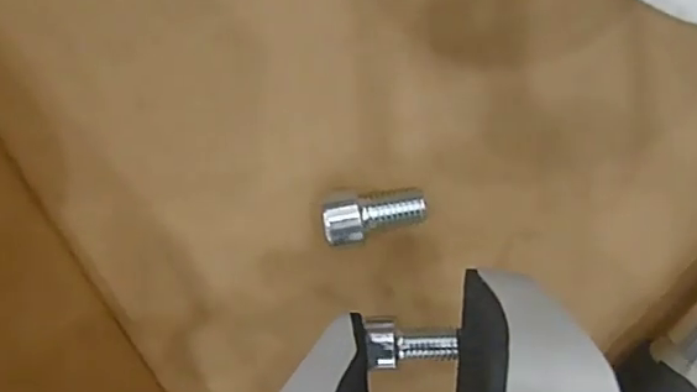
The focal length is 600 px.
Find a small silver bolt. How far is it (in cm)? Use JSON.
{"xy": [350, 215], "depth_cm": 12.3}
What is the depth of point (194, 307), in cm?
14.6
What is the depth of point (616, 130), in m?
0.121
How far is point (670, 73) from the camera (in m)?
0.114
